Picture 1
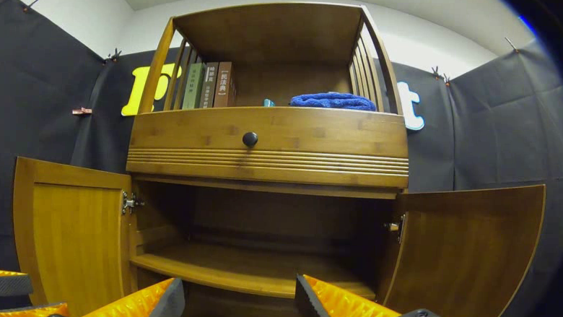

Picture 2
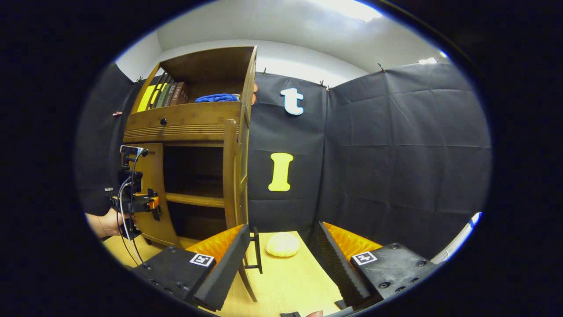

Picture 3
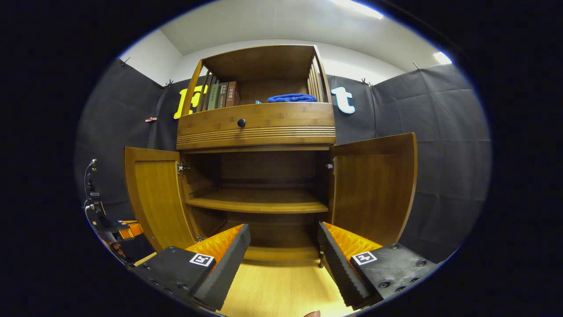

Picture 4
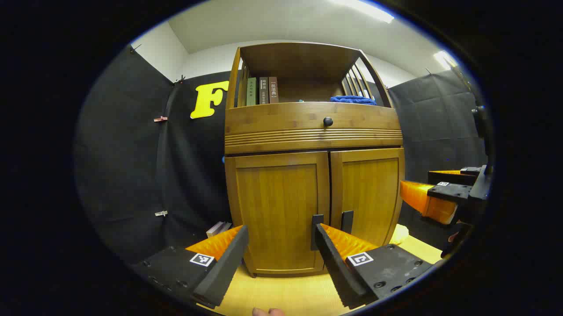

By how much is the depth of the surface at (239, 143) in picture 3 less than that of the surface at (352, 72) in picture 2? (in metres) 0.991 metres
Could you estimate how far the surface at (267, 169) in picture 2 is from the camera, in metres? 1.007 metres
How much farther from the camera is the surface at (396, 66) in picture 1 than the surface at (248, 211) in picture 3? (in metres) 0.641 metres
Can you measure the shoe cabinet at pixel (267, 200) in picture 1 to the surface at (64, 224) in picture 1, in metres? 0.610 metres
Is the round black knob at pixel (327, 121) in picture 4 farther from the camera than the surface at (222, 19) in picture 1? No
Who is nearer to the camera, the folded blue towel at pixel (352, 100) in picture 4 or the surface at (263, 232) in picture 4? The surface at (263, 232) in picture 4
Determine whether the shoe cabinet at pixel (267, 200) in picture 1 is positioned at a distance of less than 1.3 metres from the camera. Yes
